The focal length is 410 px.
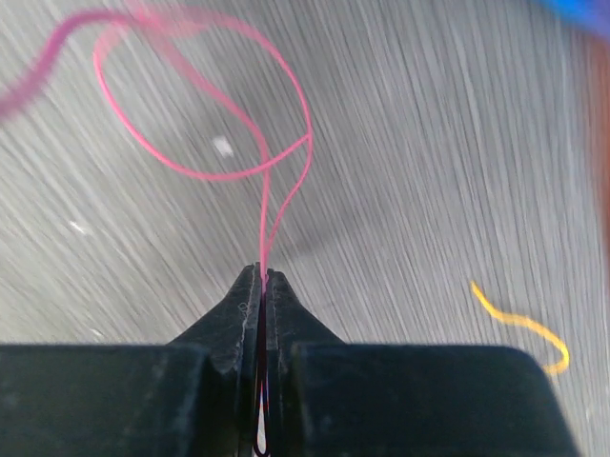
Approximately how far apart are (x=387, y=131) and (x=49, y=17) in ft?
0.387

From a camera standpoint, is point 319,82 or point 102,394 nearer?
point 102,394

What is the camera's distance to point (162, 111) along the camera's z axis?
13.6 cm

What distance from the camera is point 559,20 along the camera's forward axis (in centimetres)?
15.2

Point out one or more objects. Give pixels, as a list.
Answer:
- pink cable (203, 125)

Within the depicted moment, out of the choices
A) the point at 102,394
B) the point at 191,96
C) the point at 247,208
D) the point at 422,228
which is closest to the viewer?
the point at 102,394

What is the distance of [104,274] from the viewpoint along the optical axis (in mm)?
157

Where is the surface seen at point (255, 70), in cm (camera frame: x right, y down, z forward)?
(-1.7, -5.3, 13.7)

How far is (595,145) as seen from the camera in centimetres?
17.8

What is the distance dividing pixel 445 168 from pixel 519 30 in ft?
0.173

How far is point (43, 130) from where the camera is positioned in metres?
0.130

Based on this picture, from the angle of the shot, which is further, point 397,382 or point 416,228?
point 416,228

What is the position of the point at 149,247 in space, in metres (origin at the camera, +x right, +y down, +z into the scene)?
(-0.061, 0.007, 0.156)

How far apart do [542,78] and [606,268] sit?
10.6 cm

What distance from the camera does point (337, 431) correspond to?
0.031m

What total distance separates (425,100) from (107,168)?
117 mm

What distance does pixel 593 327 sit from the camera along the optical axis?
226mm

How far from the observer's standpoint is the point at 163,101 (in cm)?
13.5
